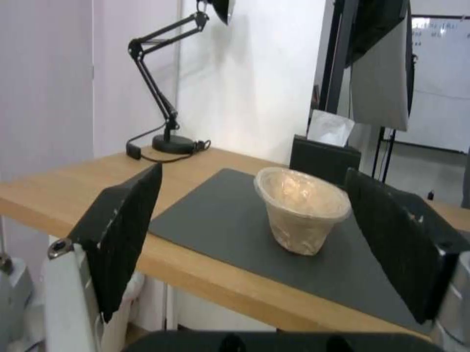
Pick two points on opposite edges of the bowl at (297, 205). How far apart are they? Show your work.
Physical span ≈ 13.4 cm
Edges: (258, 173), (329, 232)
Span in pixels = √((329 − 258)² + (232 − 173)²) = 92 px
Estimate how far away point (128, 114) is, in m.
1.028
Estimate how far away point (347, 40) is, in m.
0.849
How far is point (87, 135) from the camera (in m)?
1.060
